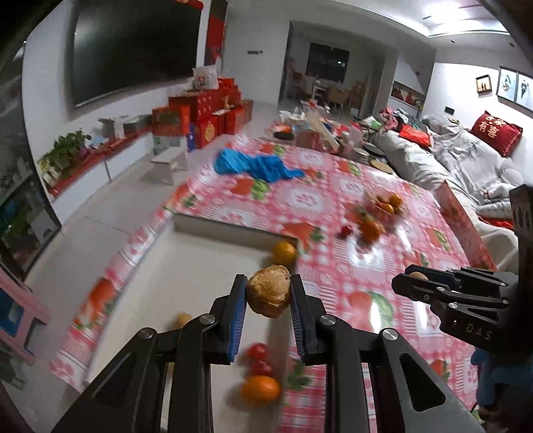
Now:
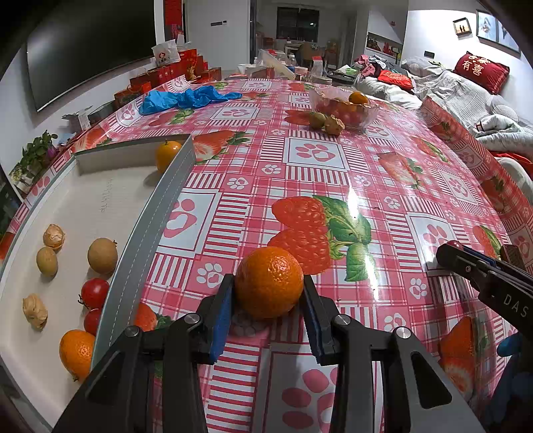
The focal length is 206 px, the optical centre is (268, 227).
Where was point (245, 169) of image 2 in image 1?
[328, 267]
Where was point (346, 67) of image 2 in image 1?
[372, 118]
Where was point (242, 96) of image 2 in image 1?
[304, 175]
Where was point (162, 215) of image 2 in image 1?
hidden
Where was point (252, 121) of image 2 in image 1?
[322, 214]
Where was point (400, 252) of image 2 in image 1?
[406, 325]
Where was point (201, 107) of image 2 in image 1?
[273, 182]
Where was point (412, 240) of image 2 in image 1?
[413, 317]
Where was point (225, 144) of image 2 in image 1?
[308, 238]
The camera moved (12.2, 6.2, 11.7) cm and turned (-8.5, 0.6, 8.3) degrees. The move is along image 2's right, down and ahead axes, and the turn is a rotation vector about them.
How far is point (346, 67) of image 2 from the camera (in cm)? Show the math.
Same point in image 1: (372, 118)
Lens distortion: too large to triangulate
Estimated depth ≈ 177.0 cm
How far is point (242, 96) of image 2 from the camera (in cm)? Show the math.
Same point in image 1: (304, 175)
Lens distortion: too large to triangulate
Estimated depth ≈ 39.2 cm
